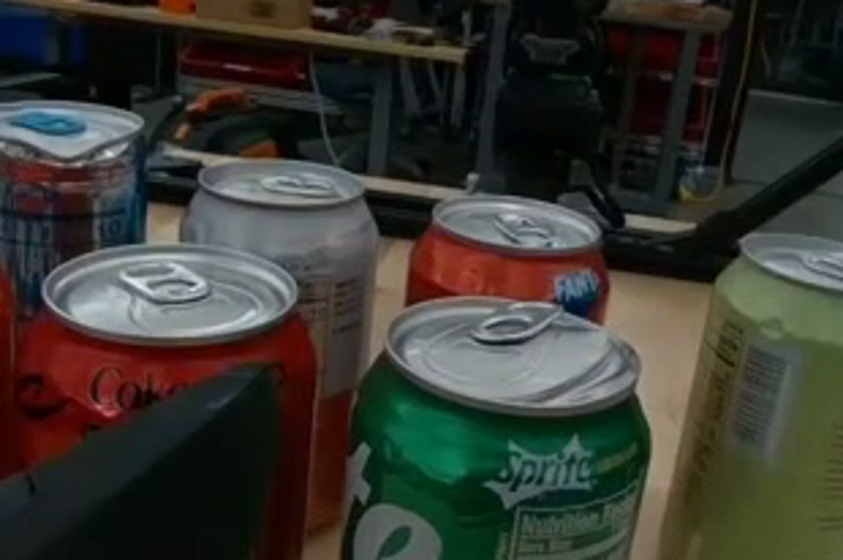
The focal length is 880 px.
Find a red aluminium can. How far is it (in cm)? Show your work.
Location: (504, 248)
Edge pixels: (413, 245), (606, 264)
Size in the image = √((606 - 413)² + (264 - 245)²) = 194 px
Physical size ≈ 6.1 cm
Depth = focal length · physical size / size in the image = 880 · 6.1 / 194 = 27.7 cm
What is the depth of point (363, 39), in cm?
265.2
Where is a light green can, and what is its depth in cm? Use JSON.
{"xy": [811, 319], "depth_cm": 27.4}
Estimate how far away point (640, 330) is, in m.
0.650
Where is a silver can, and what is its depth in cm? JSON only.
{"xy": [278, 207], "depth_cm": 27.5}
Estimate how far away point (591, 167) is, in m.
0.768
